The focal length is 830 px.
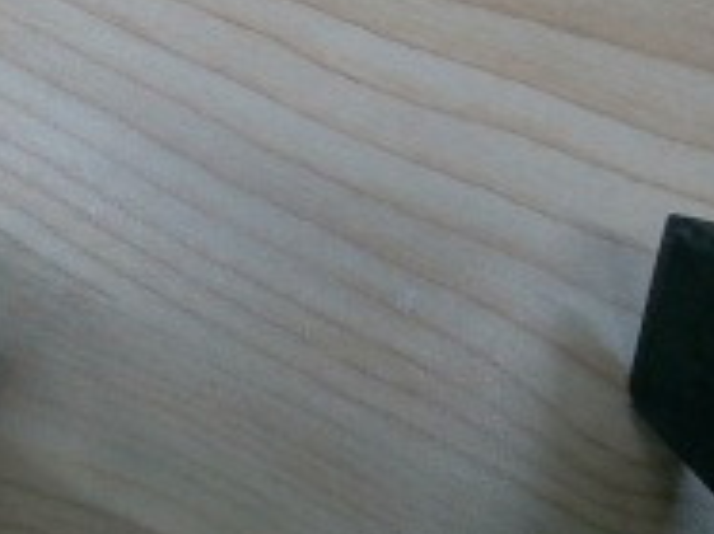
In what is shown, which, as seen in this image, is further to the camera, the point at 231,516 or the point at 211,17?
the point at 211,17

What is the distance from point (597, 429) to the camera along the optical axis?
0.11 metres

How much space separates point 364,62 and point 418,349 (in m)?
0.04

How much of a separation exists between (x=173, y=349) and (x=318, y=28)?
55mm

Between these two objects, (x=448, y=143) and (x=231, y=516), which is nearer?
(x=231, y=516)

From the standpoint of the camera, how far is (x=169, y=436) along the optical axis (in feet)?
0.32

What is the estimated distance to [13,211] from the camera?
10.8cm

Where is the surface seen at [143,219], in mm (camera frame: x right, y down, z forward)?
(-29, -6, 110)

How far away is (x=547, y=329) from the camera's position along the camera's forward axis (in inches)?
4.38

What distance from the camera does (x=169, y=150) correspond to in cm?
11.5

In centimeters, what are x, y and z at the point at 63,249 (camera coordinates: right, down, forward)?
(-3.9, -0.2, 10.6)

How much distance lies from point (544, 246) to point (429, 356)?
0.02 meters

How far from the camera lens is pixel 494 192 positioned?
4.67 inches

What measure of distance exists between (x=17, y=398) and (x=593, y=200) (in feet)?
0.27

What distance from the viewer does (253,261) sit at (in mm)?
110

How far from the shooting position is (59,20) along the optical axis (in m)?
0.12

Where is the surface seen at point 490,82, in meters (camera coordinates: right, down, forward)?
(0.019, -0.028, 0.127)

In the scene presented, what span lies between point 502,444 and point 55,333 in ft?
0.18

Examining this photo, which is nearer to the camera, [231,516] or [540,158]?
[231,516]

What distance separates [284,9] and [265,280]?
0.151 feet

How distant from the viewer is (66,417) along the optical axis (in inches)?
3.85
